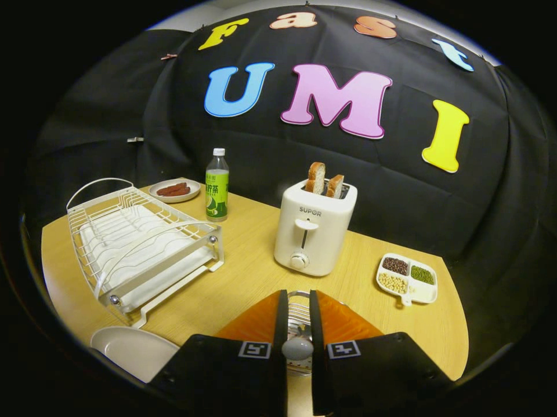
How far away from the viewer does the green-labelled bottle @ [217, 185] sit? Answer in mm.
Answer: Somewhere near 440 millimeters.
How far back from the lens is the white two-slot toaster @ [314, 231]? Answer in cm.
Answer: Roughly 30.0 centimeters.
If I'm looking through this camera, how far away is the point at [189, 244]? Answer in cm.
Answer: 26.6 centimeters from the camera.
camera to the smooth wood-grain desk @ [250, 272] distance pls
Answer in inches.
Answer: About 13.0 inches from the camera.
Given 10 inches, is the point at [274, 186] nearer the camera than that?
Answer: no
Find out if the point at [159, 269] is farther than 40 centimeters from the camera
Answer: no
